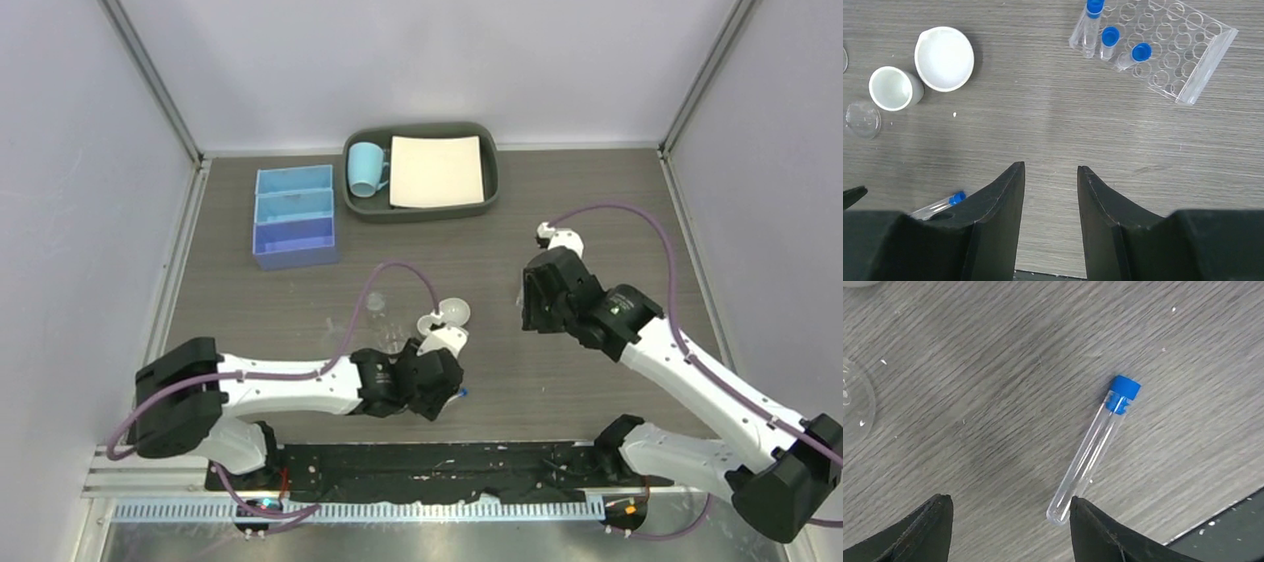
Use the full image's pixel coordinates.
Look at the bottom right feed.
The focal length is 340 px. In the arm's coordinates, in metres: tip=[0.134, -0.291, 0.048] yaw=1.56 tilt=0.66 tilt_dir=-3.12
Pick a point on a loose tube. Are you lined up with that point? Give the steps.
Loose tube: pixel (1091, 453)
Going straight down, the gripper lands at: (1012, 483)
Offset right in the image ≈ 0.043 m
Offset up in the image ≈ 0.017 m
Image right, in the arm's axes = (cos(yaw), sin(yaw)) = (cos(1.56), sin(1.56)) = (0.011, 1.000)
Image up, in the arm's axes = (-sin(yaw), cos(yaw)) = (-1.000, 0.011)
Move = offset right × image right + offset up × image up = 0.043 × (0.011, 1.000) + 0.017 × (-1.000, 0.011) = (-0.017, 0.043) m
New position = tip + move = (0.134, -0.291) + (-0.017, 0.043) = (0.117, -0.248) m
Length of the move = √((-0.017)² + 0.043²) = 0.046 m
Lined up (within 0.02 m)? 0.046 ≥ 0.02, so no
